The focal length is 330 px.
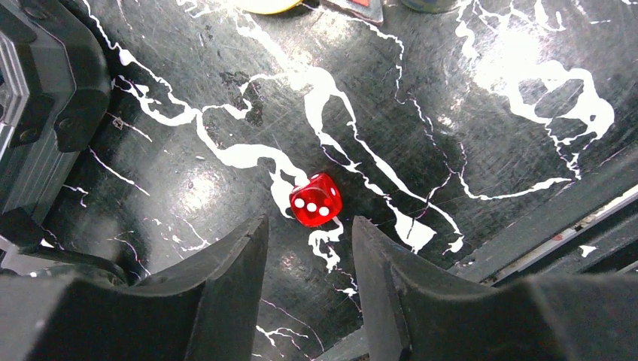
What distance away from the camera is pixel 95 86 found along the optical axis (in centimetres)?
13.2

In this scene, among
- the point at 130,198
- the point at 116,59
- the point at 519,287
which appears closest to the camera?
the point at 519,287

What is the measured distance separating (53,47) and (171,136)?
55 mm

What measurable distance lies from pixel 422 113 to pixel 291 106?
0.180 feet

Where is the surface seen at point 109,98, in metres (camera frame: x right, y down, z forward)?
(-0.091, -0.038, 0.143)

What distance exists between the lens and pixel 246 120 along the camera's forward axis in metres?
0.147

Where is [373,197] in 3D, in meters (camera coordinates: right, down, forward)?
(0.027, 0.006, 0.147)

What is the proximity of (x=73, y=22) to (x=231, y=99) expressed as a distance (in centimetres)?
7.1

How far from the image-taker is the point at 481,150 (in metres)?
0.132

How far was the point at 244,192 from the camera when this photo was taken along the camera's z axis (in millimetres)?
159

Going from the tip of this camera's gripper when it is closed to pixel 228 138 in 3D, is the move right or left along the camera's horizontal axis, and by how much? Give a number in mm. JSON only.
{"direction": "left", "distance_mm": 37}

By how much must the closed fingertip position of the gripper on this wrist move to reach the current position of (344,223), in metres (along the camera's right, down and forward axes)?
(0.017, 0.001, 0.005)

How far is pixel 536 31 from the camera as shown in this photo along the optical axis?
116 millimetres

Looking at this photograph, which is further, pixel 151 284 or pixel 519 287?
pixel 151 284

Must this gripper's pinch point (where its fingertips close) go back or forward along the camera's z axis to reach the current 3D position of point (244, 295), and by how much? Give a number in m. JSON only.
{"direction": "back", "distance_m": 0.050}

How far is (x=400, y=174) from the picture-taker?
0.464 feet

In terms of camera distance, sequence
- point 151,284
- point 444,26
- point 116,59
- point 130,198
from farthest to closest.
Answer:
point 130,198 → point 116,59 → point 444,26 → point 151,284

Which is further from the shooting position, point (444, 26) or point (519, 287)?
point (444, 26)

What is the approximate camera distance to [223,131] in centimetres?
15.1

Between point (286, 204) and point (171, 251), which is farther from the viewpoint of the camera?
point (171, 251)

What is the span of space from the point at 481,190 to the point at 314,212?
7.2cm

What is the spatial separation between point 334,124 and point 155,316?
109 millimetres

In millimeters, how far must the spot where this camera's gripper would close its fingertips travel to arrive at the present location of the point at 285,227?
17

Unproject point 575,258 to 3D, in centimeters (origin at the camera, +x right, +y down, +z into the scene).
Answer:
(11.4, 3.3, 14.0)

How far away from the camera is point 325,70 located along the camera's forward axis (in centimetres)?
13.4

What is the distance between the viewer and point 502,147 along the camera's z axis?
0.130 metres

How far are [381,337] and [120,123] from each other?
0.506ft
